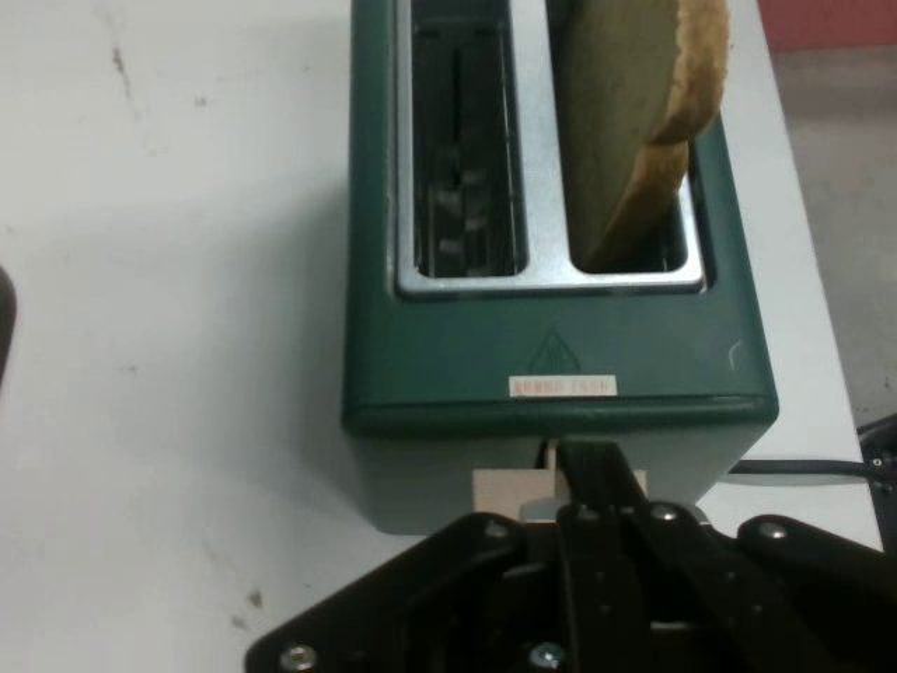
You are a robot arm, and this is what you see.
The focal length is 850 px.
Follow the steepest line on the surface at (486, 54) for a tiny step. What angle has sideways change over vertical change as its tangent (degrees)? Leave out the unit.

6

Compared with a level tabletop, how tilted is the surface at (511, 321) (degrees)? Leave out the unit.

1

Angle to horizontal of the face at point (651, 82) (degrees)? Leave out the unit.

80

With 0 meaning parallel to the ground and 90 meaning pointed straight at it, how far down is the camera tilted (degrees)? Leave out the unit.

65

